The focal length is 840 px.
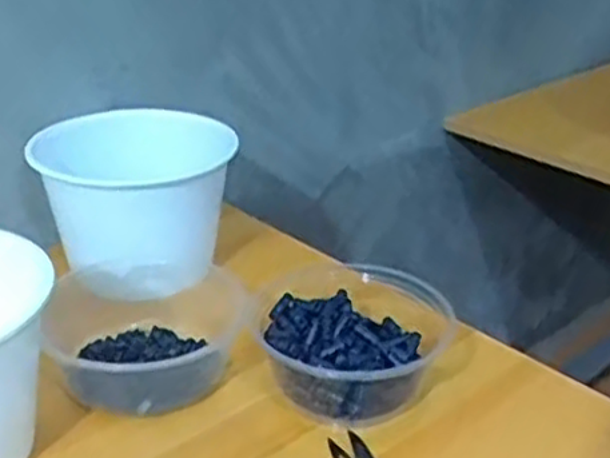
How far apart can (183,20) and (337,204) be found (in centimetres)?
28.3

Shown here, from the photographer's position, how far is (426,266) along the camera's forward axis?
1059 mm

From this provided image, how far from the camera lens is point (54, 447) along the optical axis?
0.508m

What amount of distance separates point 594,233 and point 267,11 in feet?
2.206

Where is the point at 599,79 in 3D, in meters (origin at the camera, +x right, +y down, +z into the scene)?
(0.283, -0.144, 0.807)

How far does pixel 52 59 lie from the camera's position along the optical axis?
658 millimetres

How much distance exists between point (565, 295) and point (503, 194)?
286 millimetres

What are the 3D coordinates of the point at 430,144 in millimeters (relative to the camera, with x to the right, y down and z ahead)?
(143, -96, 956)

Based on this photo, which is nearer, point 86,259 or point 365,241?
point 86,259

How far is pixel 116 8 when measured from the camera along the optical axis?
680mm

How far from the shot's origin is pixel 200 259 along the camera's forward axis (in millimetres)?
648

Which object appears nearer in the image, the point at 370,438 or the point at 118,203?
the point at 370,438

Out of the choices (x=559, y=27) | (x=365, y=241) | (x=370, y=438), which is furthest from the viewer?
(x=559, y=27)

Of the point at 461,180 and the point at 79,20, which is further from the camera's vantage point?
the point at 461,180

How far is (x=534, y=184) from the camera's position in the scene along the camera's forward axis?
1.058 m

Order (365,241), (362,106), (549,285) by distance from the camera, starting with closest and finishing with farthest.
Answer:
(362,106), (365,241), (549,285)

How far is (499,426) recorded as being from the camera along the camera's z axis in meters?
0.519

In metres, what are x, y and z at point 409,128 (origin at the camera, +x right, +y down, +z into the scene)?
(0.114, -0.110, 0.921)

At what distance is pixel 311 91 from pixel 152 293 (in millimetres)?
293

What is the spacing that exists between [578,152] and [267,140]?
313mm

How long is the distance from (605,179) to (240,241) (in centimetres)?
36.7

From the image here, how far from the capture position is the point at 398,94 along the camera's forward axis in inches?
35.34

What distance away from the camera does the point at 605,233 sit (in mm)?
1232
